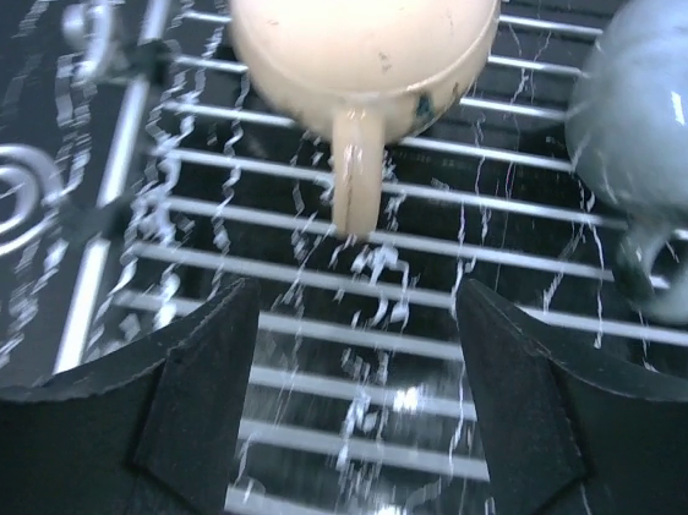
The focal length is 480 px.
In image terms, the vertical direction the mug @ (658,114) must move to reach the beige cup is up.
With the camera unmoved, the horizontal direction the mug must move in to be centred is left.
direction to move the mug to reach the beige cup, left or right: left
